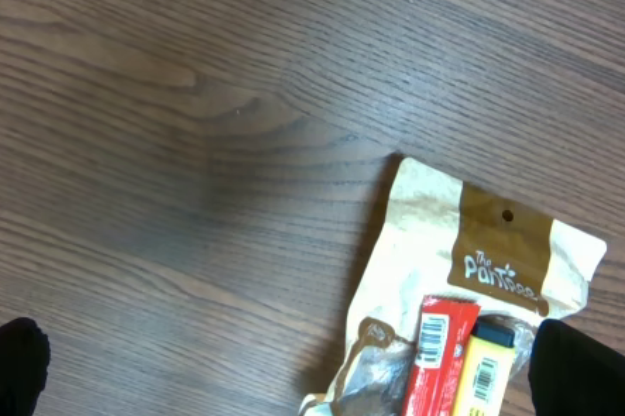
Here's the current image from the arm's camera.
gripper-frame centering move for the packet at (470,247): right: 11cm and down: 8cm
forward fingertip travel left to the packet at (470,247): 15cm
